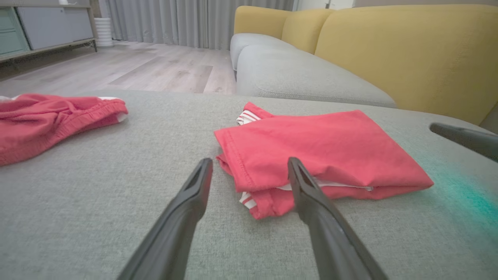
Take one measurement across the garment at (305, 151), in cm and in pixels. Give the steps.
Physical span ≈ 20.5 cm
Edges: (220, 166), (391, 138)
Apparent span = sqrt((391 - 220)^2 + (166 - 138)^2) = 173 px
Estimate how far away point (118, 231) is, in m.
0.146
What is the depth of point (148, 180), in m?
0.186
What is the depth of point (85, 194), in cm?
16.7
